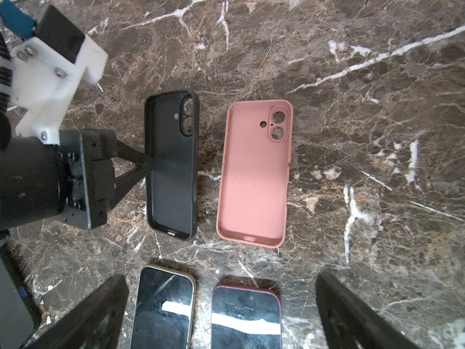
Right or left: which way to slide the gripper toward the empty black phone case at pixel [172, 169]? Left
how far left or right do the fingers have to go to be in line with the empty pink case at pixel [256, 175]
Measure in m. Right by 0.042m
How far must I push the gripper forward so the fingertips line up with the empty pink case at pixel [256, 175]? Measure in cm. Around 13.3cm
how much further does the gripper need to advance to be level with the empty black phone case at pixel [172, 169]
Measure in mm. Around 139mm
